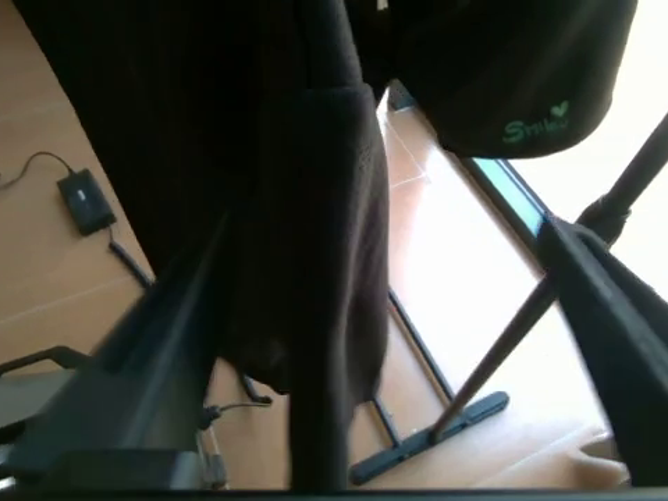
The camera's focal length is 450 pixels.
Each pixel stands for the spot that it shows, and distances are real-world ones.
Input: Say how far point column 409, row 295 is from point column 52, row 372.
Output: 31.7in
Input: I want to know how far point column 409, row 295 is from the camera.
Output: 46.0in from the camera.
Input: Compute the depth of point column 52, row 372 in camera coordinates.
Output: Approximately 34.4in.
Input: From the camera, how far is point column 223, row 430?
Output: Approximately 39.8in.
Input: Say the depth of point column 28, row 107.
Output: I'd say 63.6in.
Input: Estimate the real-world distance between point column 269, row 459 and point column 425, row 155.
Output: It comes to 39.3in.
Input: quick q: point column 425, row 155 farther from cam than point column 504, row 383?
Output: Yes
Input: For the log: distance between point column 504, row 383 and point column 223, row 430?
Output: That's roughly 26.1in.
